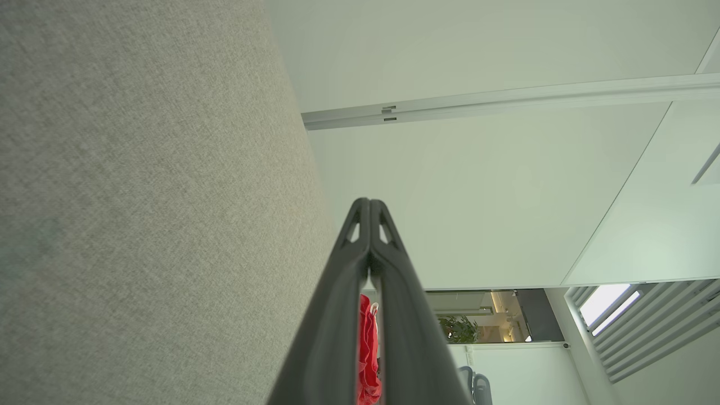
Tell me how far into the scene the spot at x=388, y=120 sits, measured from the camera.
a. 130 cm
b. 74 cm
b
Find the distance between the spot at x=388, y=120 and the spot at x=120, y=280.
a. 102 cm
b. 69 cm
b
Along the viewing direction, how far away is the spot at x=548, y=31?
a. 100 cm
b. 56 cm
b
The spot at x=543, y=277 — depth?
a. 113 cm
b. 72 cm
a
